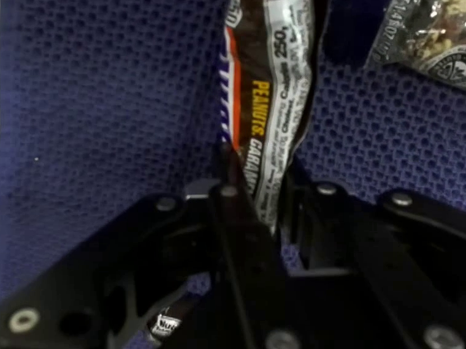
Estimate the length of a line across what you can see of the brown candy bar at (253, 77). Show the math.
Actual size ≈ 2.9 cm
Endpoints: (219, 72), (314, 88)
Size in pixels = √((314 − 219)² + (88 − 72)²) = 96 px
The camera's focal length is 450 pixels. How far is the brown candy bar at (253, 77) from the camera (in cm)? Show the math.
Depth = focal length × actual size / size in pixels = 450 × 2.9 / 96 = 13.6 cm
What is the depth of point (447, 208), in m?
0.115
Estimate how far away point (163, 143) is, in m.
0.189
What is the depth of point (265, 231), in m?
0.100
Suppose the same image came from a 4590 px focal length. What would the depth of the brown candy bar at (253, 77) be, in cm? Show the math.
Depth = focal length × actual size / size in pixels = 4590 × 2.9 / 96 = 138.7 cm
